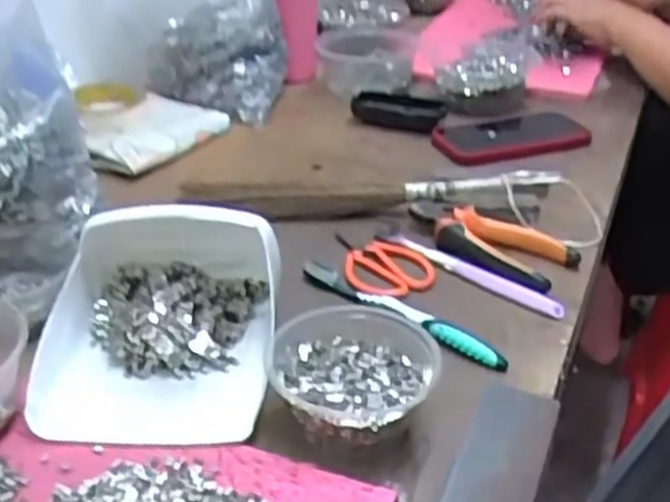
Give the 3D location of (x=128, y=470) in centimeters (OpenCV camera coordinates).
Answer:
(-12.0, 12.8, 47.1)

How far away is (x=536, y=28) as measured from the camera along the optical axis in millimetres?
1212

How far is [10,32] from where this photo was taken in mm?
636

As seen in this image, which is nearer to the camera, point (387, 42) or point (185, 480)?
point (185, 480)

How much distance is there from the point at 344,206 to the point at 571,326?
23.5 cm

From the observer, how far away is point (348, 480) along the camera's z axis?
1.536 feet

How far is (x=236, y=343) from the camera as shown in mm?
578

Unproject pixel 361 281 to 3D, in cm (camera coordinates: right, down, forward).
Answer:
(2.1, 2.5, 65.6)

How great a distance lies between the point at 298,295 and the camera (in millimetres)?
667

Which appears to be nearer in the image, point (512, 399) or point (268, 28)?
point (512, 399)

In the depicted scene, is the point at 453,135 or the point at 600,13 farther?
the point at 600,13

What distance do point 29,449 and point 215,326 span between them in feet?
0.499

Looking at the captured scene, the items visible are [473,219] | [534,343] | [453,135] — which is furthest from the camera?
[453,135]

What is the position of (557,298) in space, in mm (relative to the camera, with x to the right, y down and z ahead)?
(174, 37, 640)

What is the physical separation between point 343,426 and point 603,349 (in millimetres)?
1025

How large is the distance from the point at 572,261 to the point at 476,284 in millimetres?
87

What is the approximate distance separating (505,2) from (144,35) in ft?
2.302

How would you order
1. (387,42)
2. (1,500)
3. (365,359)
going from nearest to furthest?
(1,500) < (365,359) < (387,42)

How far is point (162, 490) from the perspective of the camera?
0.455 meters

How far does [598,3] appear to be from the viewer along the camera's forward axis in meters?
1.154

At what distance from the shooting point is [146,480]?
46.3 centimetres

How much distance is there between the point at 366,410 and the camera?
1.620 ft

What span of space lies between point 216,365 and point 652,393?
1038mm
